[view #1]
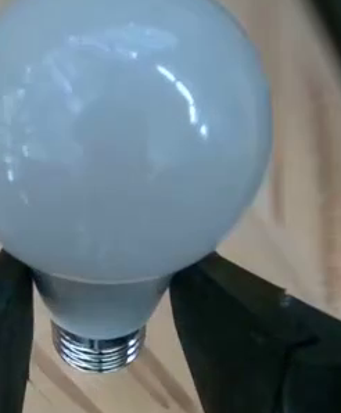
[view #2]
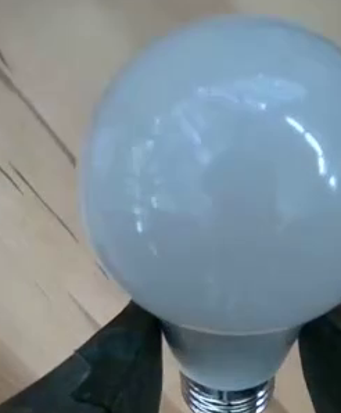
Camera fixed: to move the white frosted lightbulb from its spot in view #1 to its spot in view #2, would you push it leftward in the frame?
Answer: No
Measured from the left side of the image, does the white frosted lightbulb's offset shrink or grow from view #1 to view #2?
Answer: Grow
